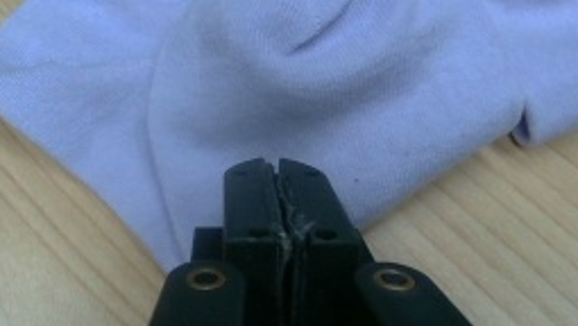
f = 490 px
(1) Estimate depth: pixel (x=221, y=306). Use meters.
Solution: 0.066 m
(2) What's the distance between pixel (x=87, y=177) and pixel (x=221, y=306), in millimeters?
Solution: 62 mm
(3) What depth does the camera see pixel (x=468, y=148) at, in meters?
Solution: 0.123 m
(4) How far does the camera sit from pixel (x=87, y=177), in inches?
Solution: 4.4 in
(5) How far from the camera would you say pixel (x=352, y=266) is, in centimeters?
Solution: 7.7 cm
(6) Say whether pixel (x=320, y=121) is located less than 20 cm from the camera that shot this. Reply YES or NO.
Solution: YES
